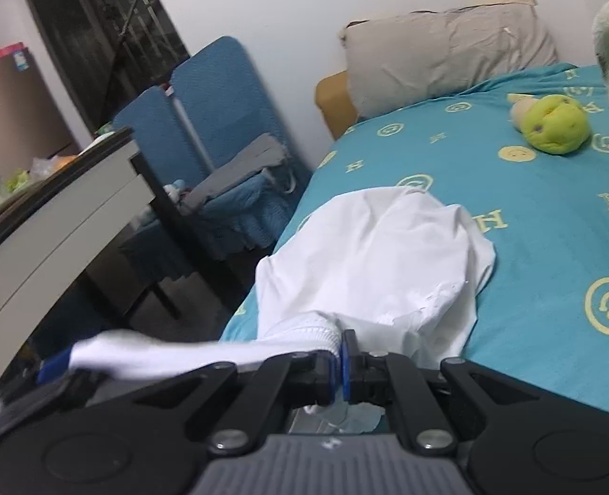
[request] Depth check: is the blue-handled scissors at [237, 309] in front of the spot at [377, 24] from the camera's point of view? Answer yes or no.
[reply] I can't find the blue-handled scissors in this picture.
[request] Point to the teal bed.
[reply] [563, 246]
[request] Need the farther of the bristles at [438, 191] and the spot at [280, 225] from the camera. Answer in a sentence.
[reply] I'd need a view that shows the bristles, and this one doesn't.
